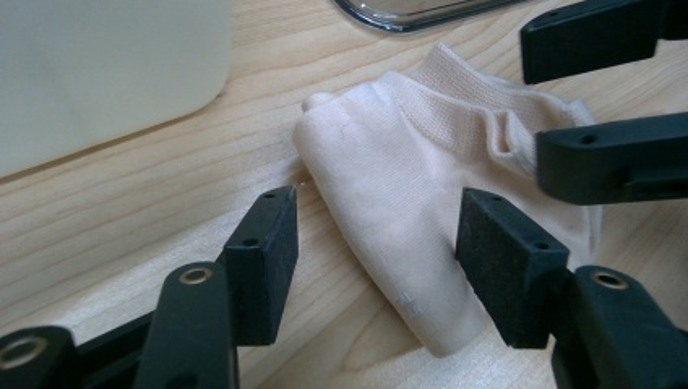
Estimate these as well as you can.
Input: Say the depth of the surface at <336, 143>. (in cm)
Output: Around 9.4 cm
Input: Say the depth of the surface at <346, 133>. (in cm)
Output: Around 9.6 cm
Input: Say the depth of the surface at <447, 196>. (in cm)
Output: Around 10.5 cm
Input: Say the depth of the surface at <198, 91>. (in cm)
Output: Around 11.8 cm
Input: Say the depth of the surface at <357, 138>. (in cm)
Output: Around 9.7 cm
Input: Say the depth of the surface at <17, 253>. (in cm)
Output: Around 9.4 cm
